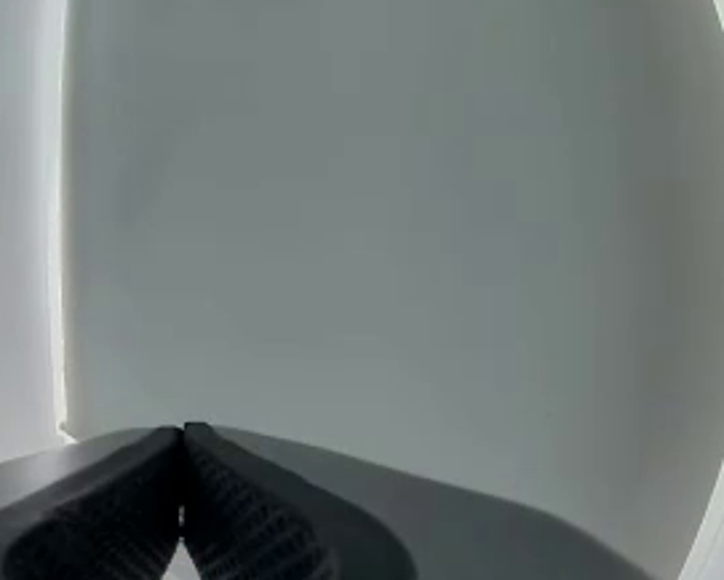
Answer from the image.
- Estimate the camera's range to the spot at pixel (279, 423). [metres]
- It's roughly 0.392 metres from the lens.
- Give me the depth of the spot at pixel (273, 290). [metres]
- That's 0.374 metres.
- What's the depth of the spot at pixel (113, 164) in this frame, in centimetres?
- It's roughly 45.4 centimetres from the lens.
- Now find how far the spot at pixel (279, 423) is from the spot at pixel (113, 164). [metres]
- I get 0.394 metres.
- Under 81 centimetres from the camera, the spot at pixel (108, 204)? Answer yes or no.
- yes
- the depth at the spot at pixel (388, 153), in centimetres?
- 31.5 centimetres from the camera.
